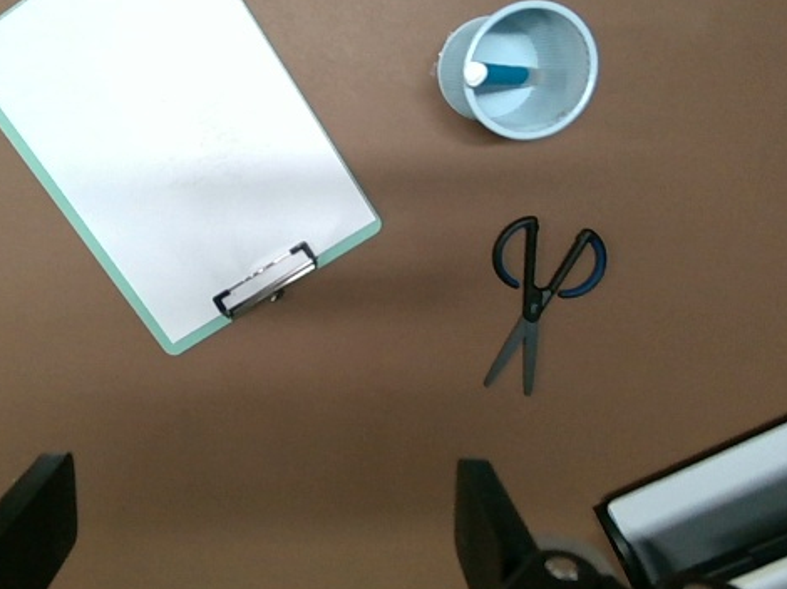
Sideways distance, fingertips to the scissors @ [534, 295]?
right 20.7 centimeters
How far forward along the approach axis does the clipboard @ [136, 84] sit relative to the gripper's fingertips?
37.6 centimeters
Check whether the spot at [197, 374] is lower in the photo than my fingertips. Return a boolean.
false
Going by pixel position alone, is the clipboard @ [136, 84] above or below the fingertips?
above
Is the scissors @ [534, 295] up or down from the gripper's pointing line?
down
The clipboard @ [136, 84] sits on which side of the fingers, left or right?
left
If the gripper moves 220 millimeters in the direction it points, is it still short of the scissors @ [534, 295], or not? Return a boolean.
true
